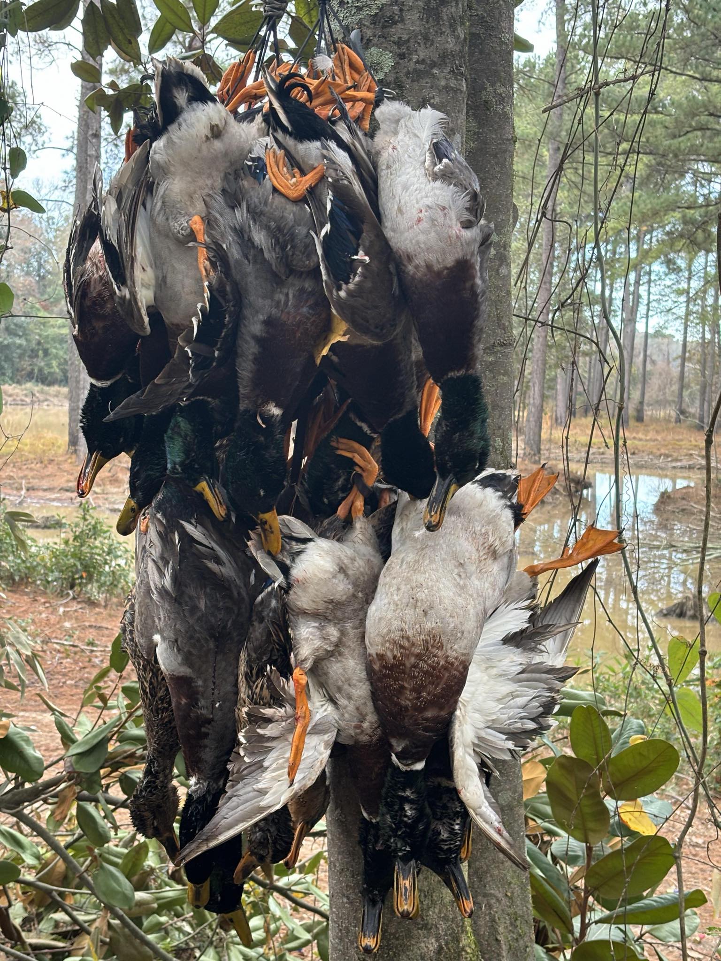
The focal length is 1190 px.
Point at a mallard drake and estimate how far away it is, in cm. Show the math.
Pixel: (431, 644)
Edges: (396, 909), (481, 475)
Size in the image = √((481 - 396)² + (909 - 475)²) = 442 px
Physical size ≈ 50.7 cm
Distance from the camera = focal length · physical size / size in the image = 1190 · 50.7 / 442 = 136.5 cm
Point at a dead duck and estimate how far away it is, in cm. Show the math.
Pixel: (439, 277)
Edges: (416, 112), (442, 522)
Size in the image = √((442 - 416)² + (522 - 112)²) = 411 px
Physical size ≈ 46.3 cm
Distance from the camera = focal length · physical size / size in the image = 1190 · 46.3 / 411 = 134.1 cm
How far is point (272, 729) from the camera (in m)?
1.33
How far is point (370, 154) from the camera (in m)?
1.41
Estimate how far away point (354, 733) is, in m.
1.38
